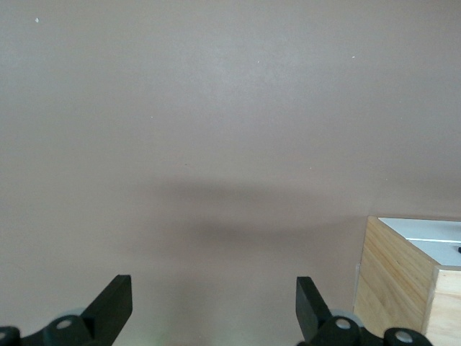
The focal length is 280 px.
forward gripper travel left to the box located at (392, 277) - 275 millimeters.
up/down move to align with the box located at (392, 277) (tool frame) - Down 126 millimeters.
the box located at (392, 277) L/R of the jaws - Right.
